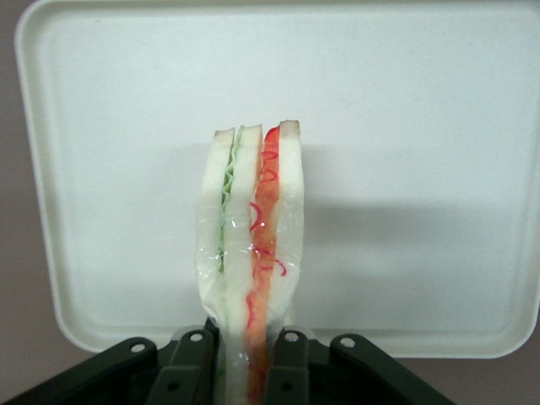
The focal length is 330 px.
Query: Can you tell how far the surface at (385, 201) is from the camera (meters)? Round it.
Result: 0.25 m
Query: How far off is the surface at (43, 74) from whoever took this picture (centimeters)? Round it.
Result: 24 cm
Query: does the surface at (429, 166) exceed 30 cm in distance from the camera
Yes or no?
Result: No
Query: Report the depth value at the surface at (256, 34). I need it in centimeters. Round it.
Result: 23 cm
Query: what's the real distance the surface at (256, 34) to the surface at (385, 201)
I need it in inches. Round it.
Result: 6 in
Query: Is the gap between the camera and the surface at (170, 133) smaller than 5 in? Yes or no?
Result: No
